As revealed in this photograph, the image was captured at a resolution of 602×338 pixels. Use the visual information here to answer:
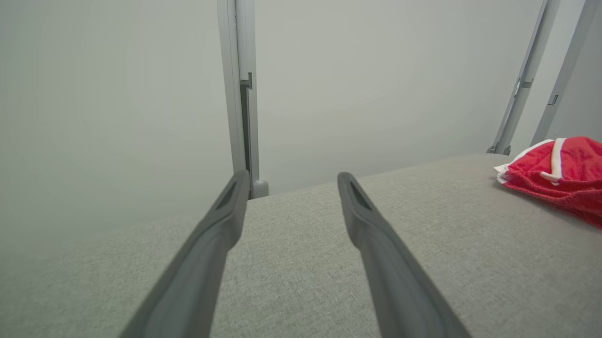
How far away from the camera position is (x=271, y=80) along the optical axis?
1.652 ft

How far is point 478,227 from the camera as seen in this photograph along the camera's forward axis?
24.4 centimetres

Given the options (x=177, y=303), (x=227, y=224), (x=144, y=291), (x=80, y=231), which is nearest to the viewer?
(x=177, y=303)

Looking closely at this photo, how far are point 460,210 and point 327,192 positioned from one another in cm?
16.3

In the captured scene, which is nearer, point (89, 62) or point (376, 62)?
point (89, 62)

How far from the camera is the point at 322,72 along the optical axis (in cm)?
54.0

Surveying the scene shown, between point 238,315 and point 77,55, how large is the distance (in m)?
0.470

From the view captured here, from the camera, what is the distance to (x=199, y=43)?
0.421m

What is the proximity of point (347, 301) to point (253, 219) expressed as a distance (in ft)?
0.445

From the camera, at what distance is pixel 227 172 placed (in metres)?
0.546

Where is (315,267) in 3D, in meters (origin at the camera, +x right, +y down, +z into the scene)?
(0.013, 0.088, 0.194)

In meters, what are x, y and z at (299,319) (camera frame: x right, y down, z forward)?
(0.000, 0.105, 0.153)

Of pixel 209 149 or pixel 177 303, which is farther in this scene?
pixel 209 149

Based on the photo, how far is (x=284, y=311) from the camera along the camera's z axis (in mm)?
158

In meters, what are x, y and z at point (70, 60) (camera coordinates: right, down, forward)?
(-0.373, -0.167, 0.355)

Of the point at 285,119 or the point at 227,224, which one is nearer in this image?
the point at 227,224

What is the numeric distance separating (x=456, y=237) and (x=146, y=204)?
0.561 m

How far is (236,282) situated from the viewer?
181 mm

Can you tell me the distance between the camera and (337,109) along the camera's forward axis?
597mm

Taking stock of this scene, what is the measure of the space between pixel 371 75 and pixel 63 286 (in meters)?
0.650

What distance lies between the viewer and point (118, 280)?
0.595 ft

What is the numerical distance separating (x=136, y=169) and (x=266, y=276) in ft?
1.369

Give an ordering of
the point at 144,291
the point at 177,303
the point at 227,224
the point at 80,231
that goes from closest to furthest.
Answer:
1. the point at 177,303
2. the point at 227,224
3. the point at 144,291
4. the point at 80,231
